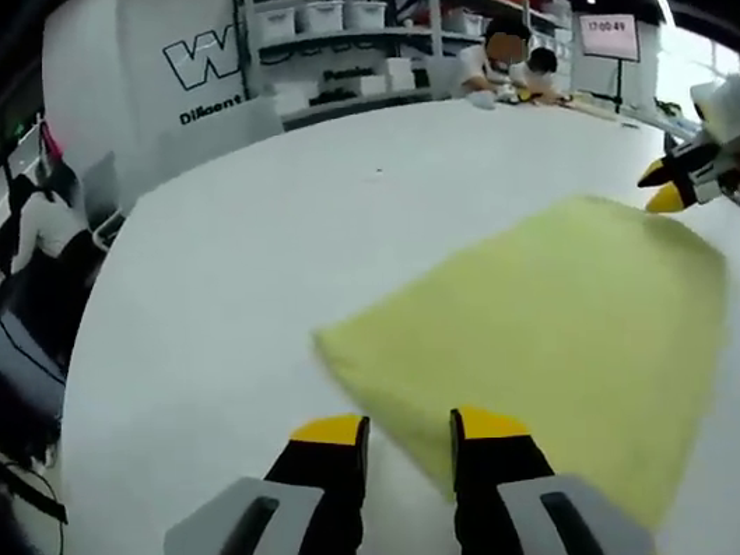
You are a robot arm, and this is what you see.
the yellow garment at x=568, y=325 camera distance (inches): 6.3
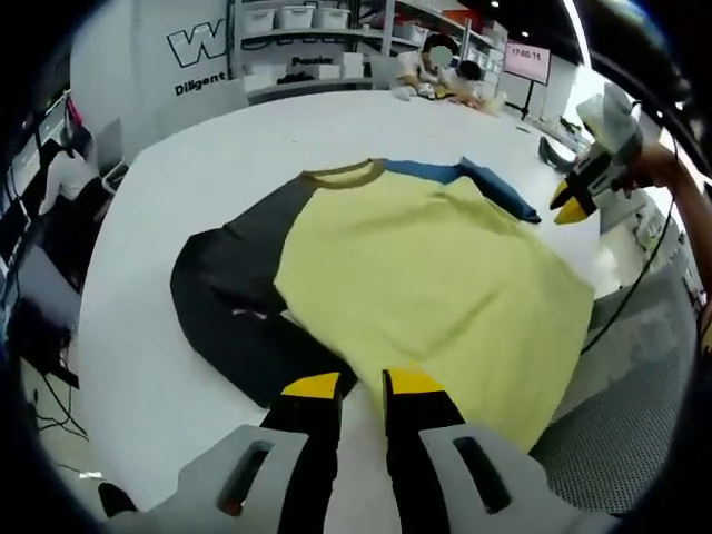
the wide white table at x=200, y=145 camera distance (inches): 18.1
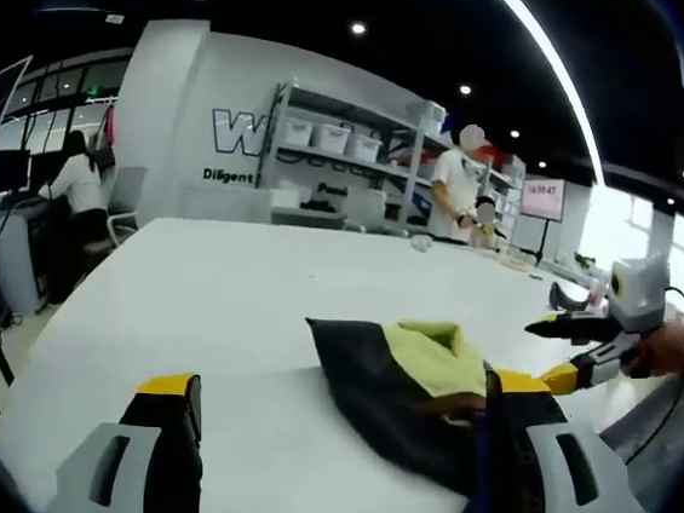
pixel x=389, y=473 camera distance (inches): 5.9
